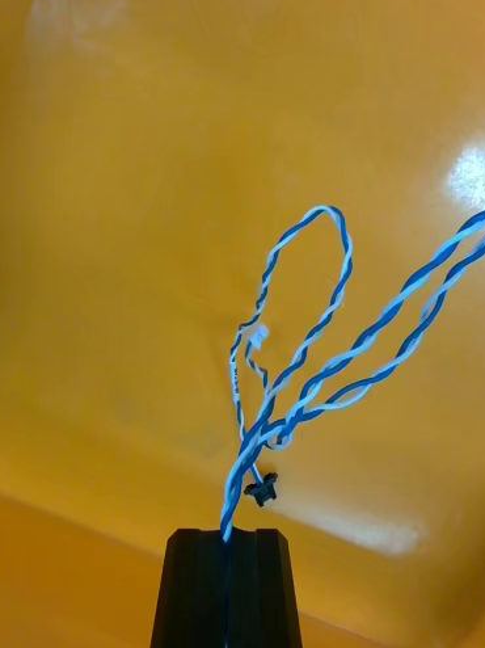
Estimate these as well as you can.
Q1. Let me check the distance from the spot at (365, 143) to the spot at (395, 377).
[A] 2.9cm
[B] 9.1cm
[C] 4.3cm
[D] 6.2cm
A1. B

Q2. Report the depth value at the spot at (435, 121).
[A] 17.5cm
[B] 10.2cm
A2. A

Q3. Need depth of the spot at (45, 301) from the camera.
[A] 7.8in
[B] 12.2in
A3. A

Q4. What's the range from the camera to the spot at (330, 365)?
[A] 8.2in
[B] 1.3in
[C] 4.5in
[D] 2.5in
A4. A

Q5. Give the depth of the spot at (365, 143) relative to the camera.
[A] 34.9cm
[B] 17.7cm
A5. B

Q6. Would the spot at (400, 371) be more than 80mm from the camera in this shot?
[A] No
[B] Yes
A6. B

